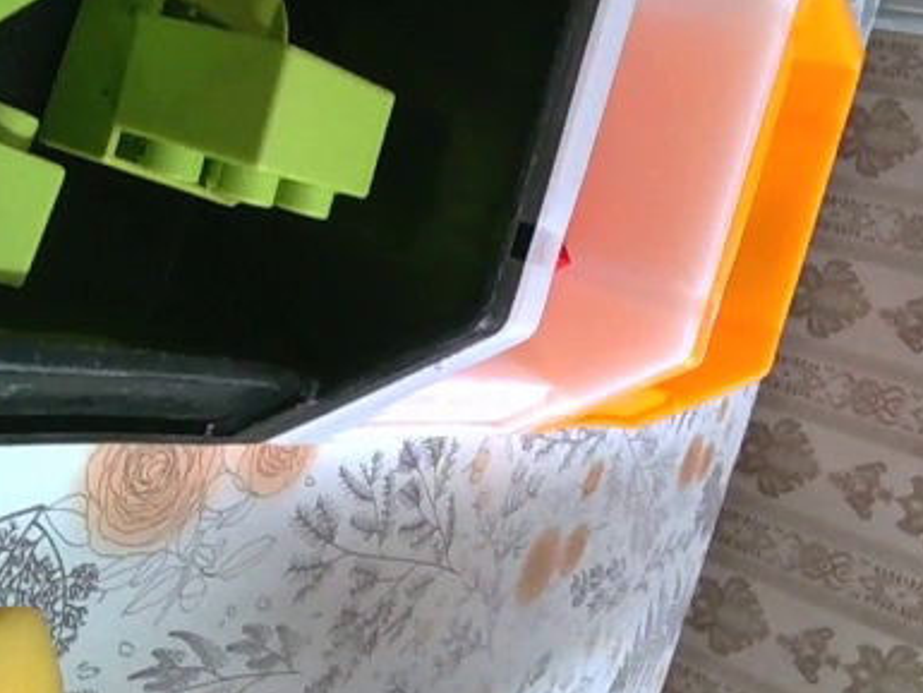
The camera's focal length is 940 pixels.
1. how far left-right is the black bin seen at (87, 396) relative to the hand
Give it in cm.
6.6 centimetres left to line up with the black bin seen at (87, 396).
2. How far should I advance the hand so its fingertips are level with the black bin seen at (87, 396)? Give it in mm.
Roughly 54 millimetres ahead of the tips.
